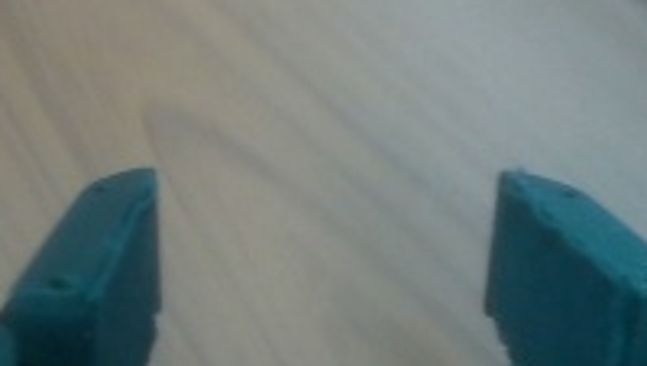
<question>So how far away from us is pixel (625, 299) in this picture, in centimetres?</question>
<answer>7.4 centimetres.</answer>
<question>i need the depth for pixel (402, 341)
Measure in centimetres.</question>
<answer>16.2 centimetres.</answer>
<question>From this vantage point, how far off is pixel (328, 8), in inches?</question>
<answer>7.5 inches.</answer>
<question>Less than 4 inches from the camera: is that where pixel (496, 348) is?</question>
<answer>No.</answer>
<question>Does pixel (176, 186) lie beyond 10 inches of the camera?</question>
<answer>No.</answer>
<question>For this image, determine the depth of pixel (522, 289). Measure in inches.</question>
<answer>3.7 inches.</answer>
